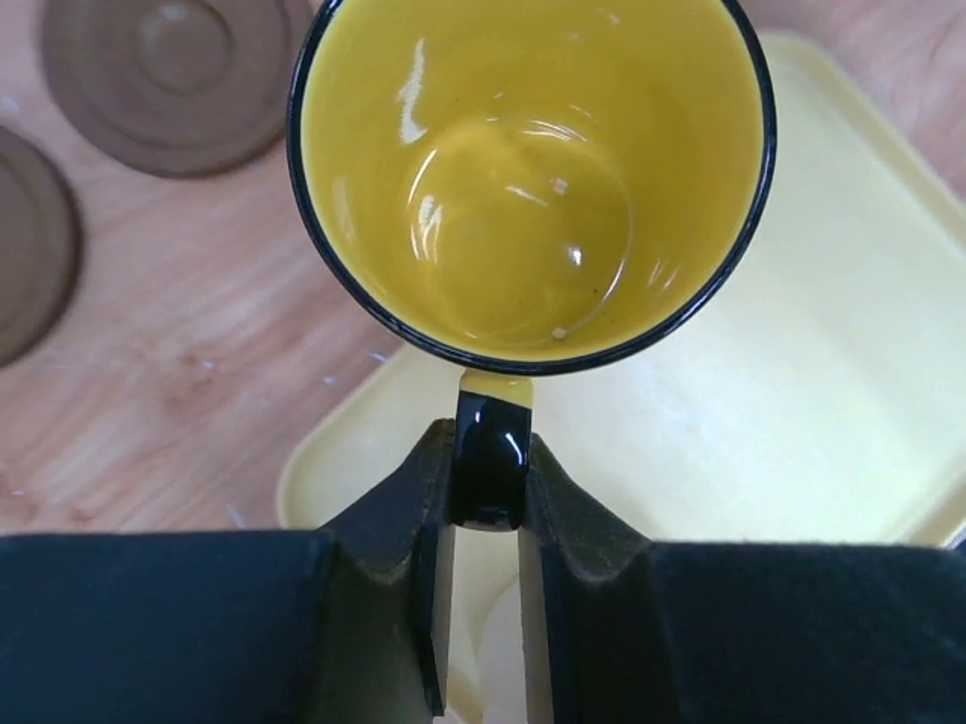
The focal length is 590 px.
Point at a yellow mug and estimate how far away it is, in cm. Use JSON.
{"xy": [532, 180], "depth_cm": 16.0}
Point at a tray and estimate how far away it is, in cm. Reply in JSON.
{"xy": [796, 415], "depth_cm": 26.0}
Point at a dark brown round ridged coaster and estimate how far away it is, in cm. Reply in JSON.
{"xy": [172, 83], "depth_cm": 24.1}
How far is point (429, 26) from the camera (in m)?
0.12
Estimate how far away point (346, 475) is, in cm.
24.8
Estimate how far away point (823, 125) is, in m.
0.27
